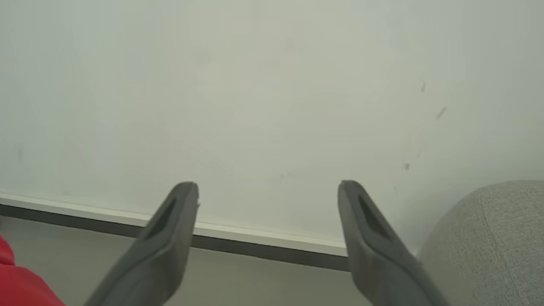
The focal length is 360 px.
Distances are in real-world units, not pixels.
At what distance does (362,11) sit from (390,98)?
121mm

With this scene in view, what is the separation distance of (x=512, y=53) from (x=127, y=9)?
0.522 metres

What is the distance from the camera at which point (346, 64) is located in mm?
490

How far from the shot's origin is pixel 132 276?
77 mm

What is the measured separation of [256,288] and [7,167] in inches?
23.39

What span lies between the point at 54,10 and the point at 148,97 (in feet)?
0.613

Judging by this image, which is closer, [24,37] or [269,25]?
[269,25]

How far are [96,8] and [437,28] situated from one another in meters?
0.478

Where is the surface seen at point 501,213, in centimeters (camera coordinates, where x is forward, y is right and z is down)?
(34.2, 23.1, 6.0)

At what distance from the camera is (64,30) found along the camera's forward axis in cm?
57.2

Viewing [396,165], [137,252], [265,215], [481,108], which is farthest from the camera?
[265,215]

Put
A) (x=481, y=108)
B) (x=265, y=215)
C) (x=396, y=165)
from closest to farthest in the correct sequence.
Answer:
(x=481, y=108)
(x=396, y=165)
(x=265, y=215)

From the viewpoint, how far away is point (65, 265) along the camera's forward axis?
2.325 ft

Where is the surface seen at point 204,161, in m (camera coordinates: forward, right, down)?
(0.628, -0.118, 0.015)

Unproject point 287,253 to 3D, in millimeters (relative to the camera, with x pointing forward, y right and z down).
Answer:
(681, 30, 197)

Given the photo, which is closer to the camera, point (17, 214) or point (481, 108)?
point (481, 108)

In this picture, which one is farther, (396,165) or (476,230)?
(396,165)

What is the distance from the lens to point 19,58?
2.032 ft

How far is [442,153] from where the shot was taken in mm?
514

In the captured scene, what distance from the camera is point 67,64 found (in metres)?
0.601

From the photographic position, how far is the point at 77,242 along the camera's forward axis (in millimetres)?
762

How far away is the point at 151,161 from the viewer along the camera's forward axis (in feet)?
2.154

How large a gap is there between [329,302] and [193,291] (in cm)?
25.3
